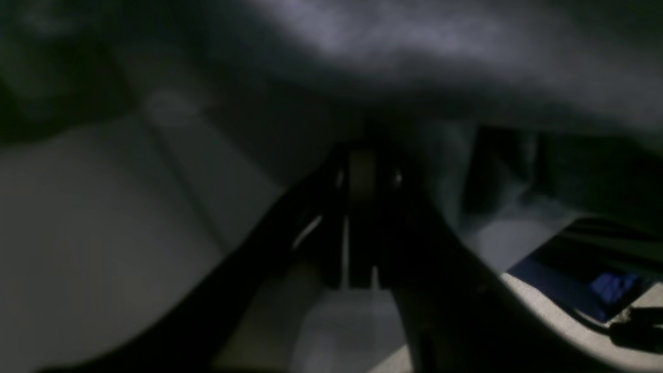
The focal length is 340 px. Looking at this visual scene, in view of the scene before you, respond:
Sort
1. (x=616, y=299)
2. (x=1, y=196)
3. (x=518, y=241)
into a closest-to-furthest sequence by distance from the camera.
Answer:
(x=1, y=196) → (x=518, y=241) → (x=616, y=299)

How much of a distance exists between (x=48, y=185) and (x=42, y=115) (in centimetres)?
1.9

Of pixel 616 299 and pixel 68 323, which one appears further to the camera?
pixel 616 299

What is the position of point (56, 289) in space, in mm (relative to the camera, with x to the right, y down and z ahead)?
(-80, 30, 106)

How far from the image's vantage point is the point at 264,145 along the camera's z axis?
0.11 metres

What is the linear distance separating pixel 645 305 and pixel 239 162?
302 mm

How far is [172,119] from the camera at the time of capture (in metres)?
0.11

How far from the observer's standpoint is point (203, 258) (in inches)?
4.50

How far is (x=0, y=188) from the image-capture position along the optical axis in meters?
0.10

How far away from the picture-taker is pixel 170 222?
0.363 ft

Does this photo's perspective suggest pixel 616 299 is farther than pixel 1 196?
Yes

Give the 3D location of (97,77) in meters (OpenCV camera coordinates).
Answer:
(-0.066, -0.031, 0.102)

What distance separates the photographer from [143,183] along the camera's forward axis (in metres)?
0.11

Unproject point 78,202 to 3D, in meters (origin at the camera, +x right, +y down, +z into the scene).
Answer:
(-0.073, 0.005, 0.104)

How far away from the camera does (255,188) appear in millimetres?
115

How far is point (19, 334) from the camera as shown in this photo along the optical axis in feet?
0.35

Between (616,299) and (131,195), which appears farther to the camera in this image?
(616,299)

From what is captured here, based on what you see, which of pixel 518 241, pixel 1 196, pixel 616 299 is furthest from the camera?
pixel 616 299

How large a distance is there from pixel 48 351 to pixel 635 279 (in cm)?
33.2

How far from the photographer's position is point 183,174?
10.9cm

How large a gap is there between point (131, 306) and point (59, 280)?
0.02 meters

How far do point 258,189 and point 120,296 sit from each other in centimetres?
5.3
